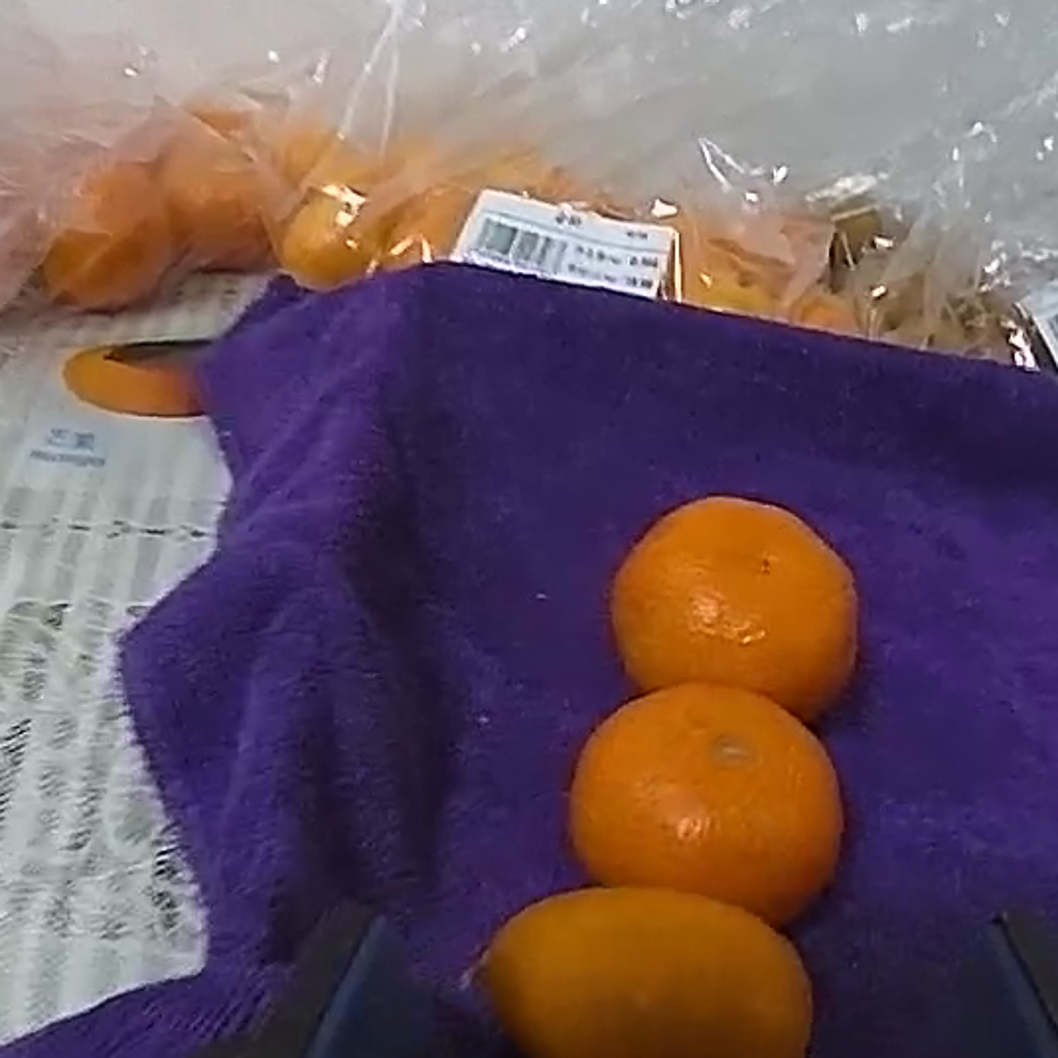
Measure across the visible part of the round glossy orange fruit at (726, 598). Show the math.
Physical size: about 4.1 cm
Edges: (617, 579), (858, 623)
Apparent size = sqrt((858 - 617)^2 + (623 - 579)^2) = 245 px
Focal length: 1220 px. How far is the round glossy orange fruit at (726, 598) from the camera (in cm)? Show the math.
Depth = focal length * physical size / apparent size = 1220 * 4.1 / 245 = 20.4 cm
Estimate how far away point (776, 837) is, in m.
0.17
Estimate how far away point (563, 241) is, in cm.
31.8
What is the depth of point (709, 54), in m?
0.34
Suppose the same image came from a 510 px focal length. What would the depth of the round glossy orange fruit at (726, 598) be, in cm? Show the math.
Depth = focal length * physical size / apparent size = 510 * 4.1 / 245 = 8.5 cm
